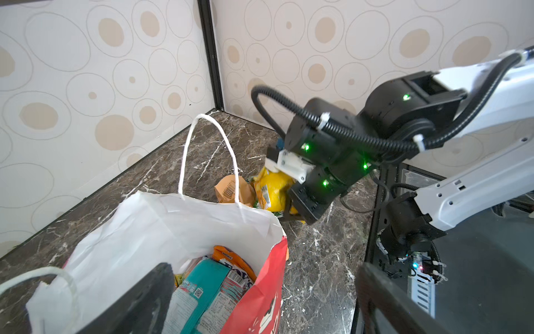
From the camera's view, which way would the snacks at (202, 286) have to be slid to move it toward the gripper, right or left?
Right.
Rejecting the object shown higher in the frame, which of the snacks at (202, 286) or the packet at (272, 188) would be chosen?
The snacks.
As the wrist camera sees it, which direction, right or left, brings the gripper toward contact with the snacks at (202, 286)?
Left.
